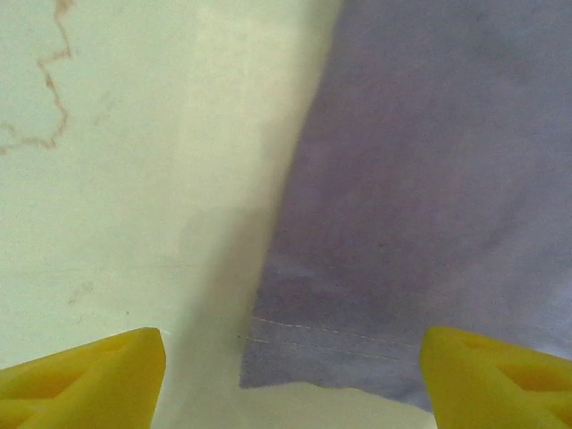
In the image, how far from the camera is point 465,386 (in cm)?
7.3

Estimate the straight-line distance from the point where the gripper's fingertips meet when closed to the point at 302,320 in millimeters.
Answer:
25

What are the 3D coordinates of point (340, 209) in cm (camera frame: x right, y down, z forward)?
(1.7, -0.1, 11.1)

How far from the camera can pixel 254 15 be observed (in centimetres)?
10.3

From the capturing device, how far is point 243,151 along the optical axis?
0.110 meters

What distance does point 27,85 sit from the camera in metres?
0.110

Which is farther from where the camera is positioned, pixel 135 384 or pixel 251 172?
pixel 251 172

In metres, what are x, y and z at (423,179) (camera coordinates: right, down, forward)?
(0.042, -0.011, 0.108)

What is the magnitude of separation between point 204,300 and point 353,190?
6.2 centimetres

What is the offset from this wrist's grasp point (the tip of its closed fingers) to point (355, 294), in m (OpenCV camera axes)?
(0.021, -0.008, 0.022)

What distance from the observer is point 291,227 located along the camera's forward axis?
112mm

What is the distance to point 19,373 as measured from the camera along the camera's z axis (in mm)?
69

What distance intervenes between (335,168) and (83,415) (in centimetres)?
8.5

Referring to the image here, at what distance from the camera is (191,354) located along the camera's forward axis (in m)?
0.123

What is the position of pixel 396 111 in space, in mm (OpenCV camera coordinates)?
(33, -31, 105)

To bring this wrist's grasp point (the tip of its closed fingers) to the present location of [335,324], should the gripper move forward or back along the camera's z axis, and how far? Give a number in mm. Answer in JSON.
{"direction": "forward", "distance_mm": 25}

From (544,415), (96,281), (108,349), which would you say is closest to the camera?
(544,415)

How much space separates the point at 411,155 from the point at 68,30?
111mm

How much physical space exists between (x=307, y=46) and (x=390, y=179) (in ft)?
0.154

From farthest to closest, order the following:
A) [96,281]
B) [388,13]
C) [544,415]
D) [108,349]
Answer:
[96,281], [388,13], [108,349], [544,415]

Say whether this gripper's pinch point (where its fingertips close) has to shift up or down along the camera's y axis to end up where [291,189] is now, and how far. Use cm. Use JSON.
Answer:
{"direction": "up", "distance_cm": 4.3}

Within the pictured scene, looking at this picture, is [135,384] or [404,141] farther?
[404,141]

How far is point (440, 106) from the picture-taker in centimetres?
10.4

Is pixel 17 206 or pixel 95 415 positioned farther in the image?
pixel 17 206

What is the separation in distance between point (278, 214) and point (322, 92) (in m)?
0.040

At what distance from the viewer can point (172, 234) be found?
4.57 inches

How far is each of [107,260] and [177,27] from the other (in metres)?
0.078
